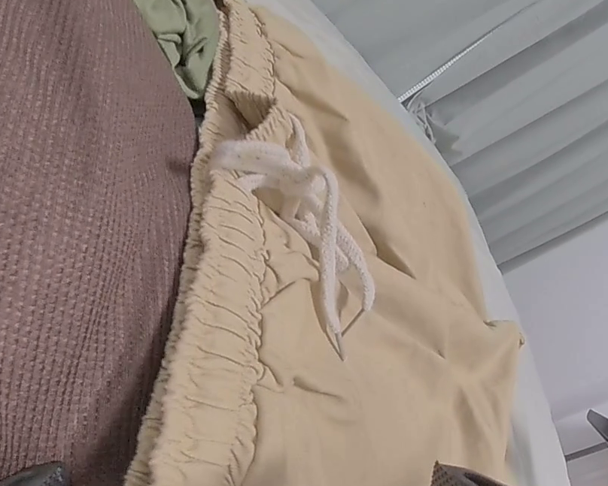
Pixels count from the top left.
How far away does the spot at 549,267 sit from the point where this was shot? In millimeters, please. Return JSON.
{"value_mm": 2052}

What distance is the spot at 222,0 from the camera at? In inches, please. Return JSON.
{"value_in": 8}

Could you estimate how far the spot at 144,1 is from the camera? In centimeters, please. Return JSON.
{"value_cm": 16}

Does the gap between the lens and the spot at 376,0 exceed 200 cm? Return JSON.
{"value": false}

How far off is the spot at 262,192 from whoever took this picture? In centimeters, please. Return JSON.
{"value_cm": 17}

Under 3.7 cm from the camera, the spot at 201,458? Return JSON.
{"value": false}

